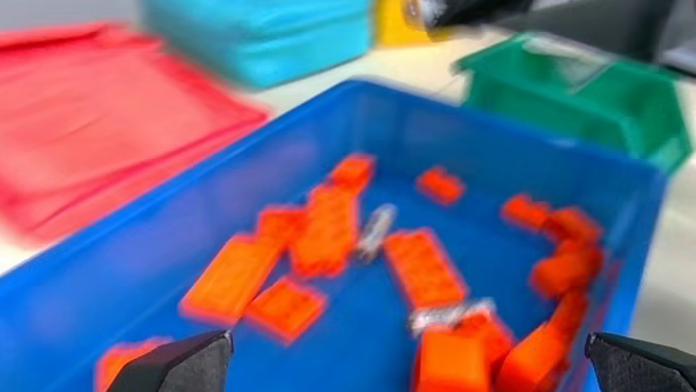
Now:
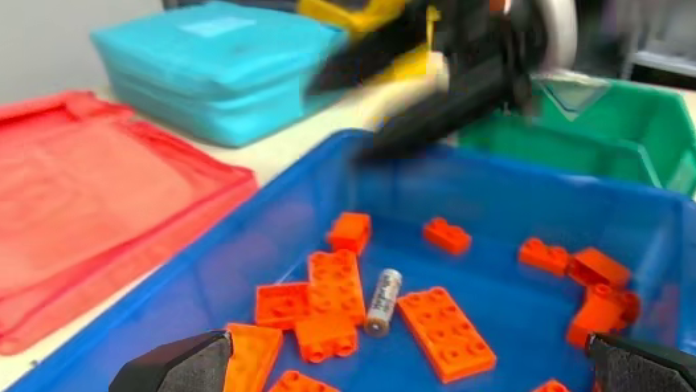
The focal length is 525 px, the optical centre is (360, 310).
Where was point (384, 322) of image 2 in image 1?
[369, 253]
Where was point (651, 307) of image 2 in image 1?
[615, 263]
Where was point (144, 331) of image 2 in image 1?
[158, 227]
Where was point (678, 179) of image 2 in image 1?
[663, 156]
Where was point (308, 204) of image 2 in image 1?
[315, 143]
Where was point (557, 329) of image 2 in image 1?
[527, 273]
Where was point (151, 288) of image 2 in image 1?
[167, 190]
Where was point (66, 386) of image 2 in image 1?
[88, 260]
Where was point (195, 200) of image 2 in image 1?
[210, 131]
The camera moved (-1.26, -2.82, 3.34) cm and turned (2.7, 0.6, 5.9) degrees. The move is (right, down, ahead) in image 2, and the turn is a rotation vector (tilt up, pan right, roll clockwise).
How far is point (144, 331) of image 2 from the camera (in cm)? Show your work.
Same point in image 1: (158, 227)
Lens distortion: small
Corrected for the turn = (158, 227) rotated by (-2.7, -0.6, -5.9) degrees = (147, 273)
Disparity in y = 273 - 331 = -58 px
Pixels from centre = 273 - 310 = -37 px
Depth = (focal length * move down - pixels from centre * move ahead) / disparity = (525 * (-2.82) - (-37) * 3.34) / (-58) = (-1480.5 - (-123.58)) / (-58) = -1356.92 / (-58) = 23.4 cm
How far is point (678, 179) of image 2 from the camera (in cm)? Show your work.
Same point in image 1: (663, 156)
Lens distortion: small
Corrected for the turn = (663, 156) rotated by (-2.7, -0.6, -5.9) degrees = (636, 154)
Disparity in x = 636 - 678 = -42 px
Pixels from centre = 636 - 360 = 276 px
Depth = (focal length * move right - pixels from centre * move ahead) / disparity = (525 * (-1.26) - 276 * 3.34) / (-42) = (-661.5 - 921.84) / (-42) = -1583.34 / (-42) = 37.7 cm
